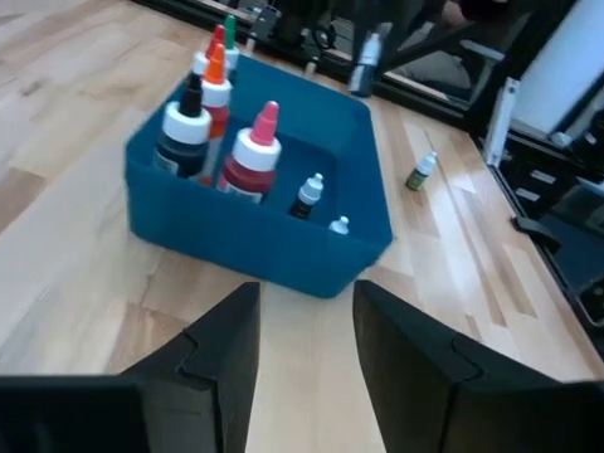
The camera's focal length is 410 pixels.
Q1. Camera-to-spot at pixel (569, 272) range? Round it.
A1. Approximately 20 inches

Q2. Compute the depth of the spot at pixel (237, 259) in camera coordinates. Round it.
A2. Approximately 12 inches

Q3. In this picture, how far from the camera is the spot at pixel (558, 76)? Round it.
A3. Approximately 123 inches

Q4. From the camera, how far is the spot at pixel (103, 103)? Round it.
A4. Approximately 16 inches

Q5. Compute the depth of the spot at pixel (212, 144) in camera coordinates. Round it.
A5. Approximately 12 inches

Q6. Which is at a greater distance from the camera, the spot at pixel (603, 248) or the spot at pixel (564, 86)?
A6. The spot at pixel (564, 86)

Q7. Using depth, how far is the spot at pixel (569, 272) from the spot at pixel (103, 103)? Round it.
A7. Approximately 22 inches

